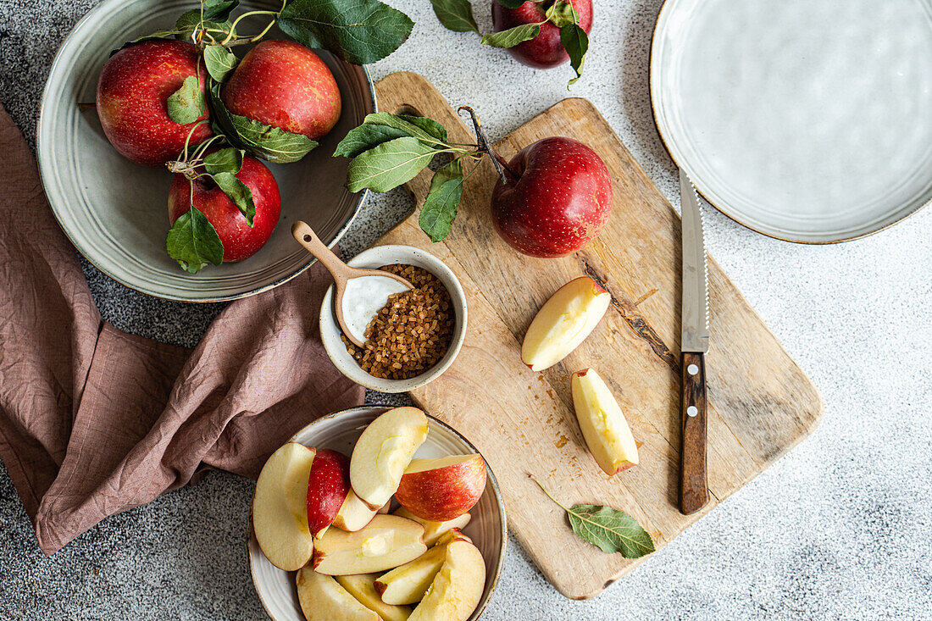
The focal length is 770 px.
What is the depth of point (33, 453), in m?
0.52
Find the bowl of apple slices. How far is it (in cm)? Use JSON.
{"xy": [375, 521], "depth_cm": 48.7}
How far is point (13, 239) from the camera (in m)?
0.51
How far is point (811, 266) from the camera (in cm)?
54.3
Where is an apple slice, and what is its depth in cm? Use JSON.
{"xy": [285, 507], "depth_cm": 46.9}
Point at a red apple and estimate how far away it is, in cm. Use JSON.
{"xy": [148, 100], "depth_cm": 42.4}
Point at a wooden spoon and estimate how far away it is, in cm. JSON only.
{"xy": [359, 288], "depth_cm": 49.5}
